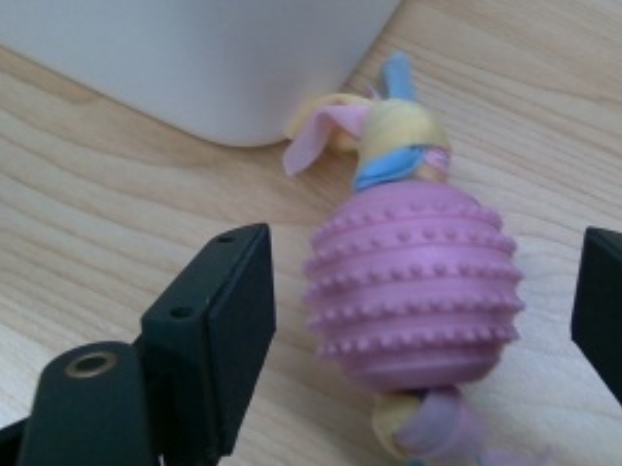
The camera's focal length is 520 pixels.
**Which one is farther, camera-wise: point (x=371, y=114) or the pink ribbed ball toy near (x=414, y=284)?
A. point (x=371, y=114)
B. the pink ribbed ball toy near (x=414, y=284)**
A.

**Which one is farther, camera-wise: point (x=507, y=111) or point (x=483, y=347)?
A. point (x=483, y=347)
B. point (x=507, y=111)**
B.

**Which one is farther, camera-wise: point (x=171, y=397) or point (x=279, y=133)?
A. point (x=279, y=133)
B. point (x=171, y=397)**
A.

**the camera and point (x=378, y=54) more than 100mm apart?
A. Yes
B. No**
A.

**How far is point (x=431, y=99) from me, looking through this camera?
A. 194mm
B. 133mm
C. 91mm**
A.

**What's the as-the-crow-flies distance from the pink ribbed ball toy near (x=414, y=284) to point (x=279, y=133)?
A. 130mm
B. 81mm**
B.

